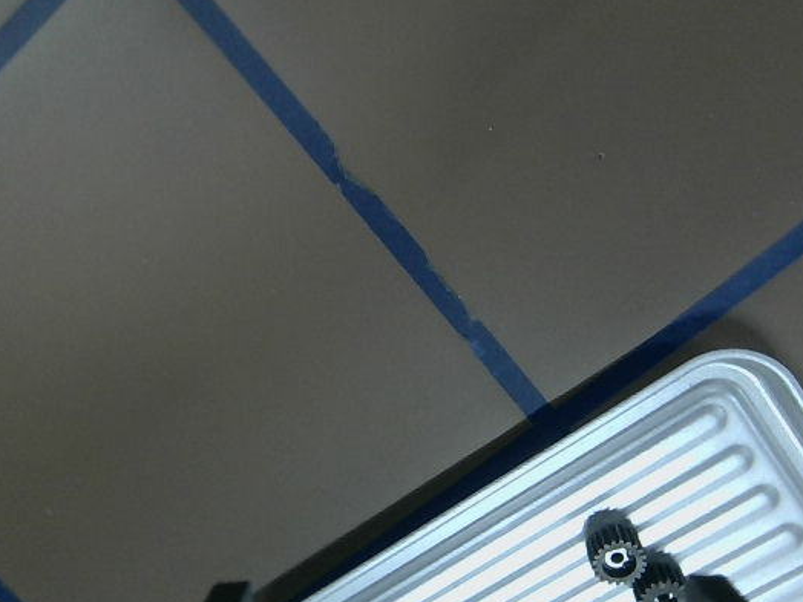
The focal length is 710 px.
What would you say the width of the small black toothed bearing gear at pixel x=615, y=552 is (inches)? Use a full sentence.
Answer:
The breadth of the small black toothed bearing gear at pixel x=615, y=552 is about 0.8 inches.
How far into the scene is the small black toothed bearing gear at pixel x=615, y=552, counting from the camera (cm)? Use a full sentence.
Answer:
The distance from the camera to the small black toothed bearing gear at pixel x=615, y=552 is 28.0 centimetres.
